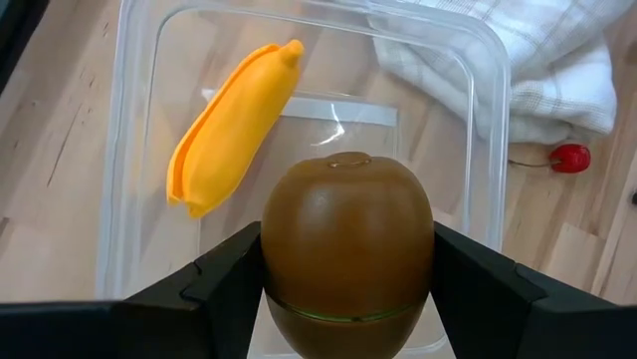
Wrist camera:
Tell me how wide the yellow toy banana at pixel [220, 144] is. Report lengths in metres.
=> Around 0.032m across.
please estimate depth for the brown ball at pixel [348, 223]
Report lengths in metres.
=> Roughly 0.079m.
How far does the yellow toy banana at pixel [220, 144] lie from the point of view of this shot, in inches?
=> Maybe 6.1in.
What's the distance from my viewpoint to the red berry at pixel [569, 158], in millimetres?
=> It's 228mm away.
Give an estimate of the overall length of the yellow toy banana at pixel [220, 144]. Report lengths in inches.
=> It measures roughly 3.5in.
